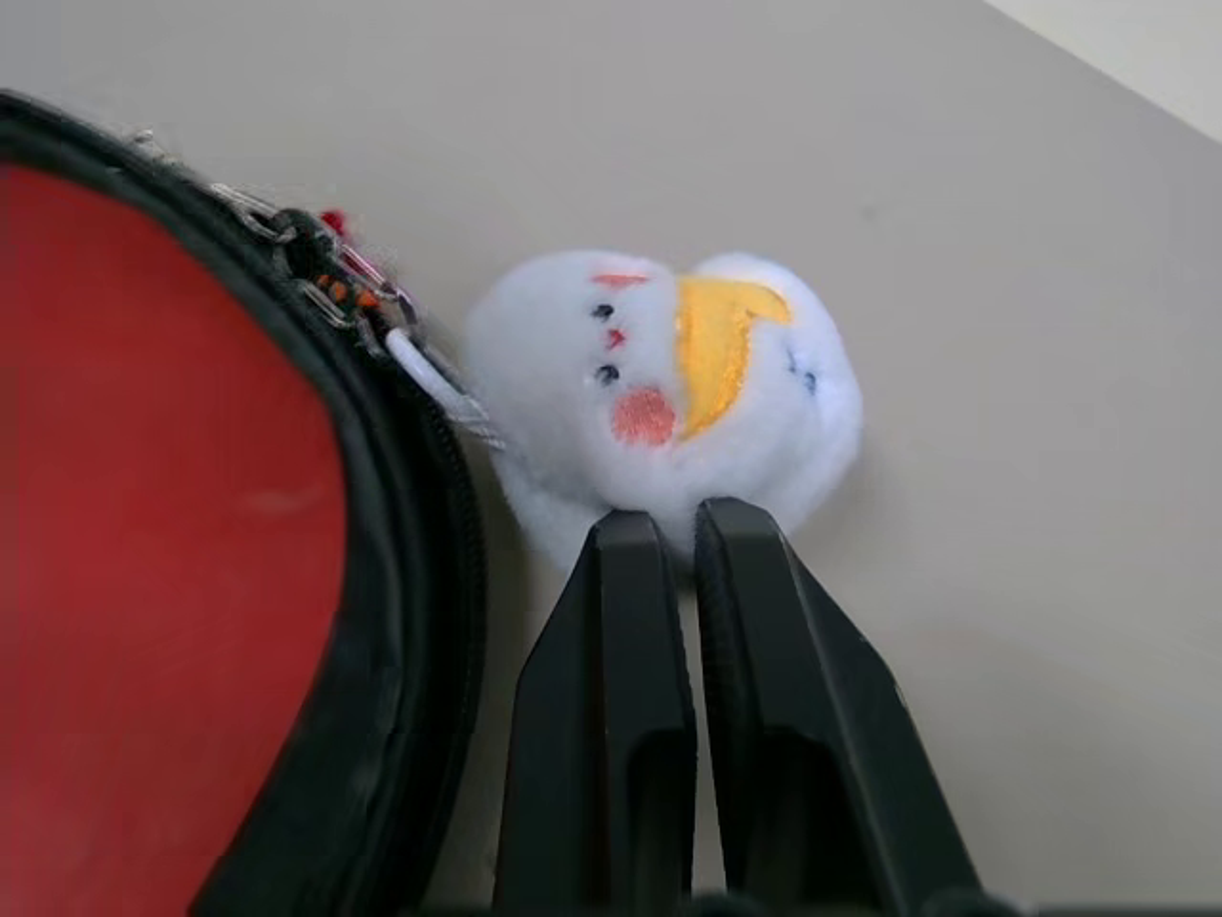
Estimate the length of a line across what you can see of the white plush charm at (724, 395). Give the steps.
Physical size ≈ 5.4 cm
Opposite edges: (486, 418), (855, 384)
Apparent size = sqrt((855 - 486)^2 + (418 - 384)^2) = 371 px
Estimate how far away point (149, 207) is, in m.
0.13
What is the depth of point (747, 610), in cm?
6.9
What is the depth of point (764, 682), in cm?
6.3
